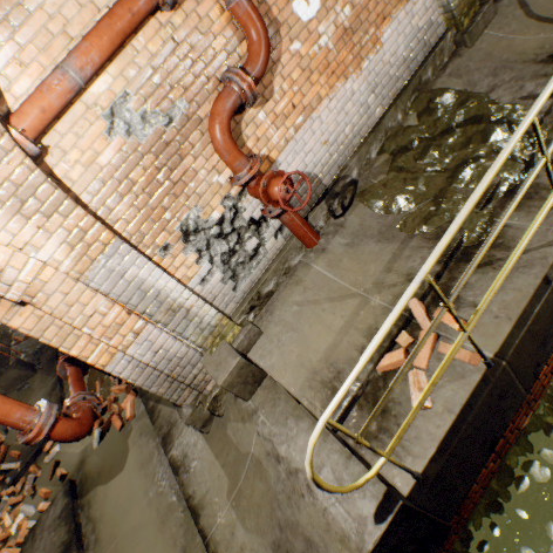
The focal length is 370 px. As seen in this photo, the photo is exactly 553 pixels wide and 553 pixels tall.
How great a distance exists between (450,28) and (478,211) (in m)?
2.73

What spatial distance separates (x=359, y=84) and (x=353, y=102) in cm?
21

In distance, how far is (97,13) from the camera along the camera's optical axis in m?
2.81

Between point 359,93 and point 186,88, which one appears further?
point 359,93

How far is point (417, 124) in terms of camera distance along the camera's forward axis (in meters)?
4.54

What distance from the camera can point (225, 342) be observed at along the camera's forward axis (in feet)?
13.0

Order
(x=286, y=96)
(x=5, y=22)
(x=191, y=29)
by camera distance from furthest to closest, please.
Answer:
(x=286, y=96) → (x=191, y=29) → (x=5, y=22)

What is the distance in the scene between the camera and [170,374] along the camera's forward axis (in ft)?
12.8

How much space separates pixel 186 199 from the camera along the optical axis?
11.8ft

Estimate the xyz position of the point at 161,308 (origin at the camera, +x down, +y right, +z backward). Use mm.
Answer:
(302, -1101, -3558)

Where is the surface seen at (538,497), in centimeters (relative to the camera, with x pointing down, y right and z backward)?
(256, 303, -449)

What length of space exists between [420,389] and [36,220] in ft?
10.7

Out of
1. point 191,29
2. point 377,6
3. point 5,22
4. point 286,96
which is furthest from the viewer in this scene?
point 377,6

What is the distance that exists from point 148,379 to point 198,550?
1.80m

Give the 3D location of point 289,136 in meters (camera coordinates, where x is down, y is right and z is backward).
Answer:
(-1.51, 0.14, -4.00)

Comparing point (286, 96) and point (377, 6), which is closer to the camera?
point (286, 96)

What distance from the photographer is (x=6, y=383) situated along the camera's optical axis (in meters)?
8.99

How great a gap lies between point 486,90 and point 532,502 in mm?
4784

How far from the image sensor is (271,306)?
4250 mm

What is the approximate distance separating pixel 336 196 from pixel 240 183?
134cm

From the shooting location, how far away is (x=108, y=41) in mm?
2745

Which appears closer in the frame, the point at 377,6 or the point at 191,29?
the point at 191,29

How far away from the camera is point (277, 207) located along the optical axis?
12.0 feet
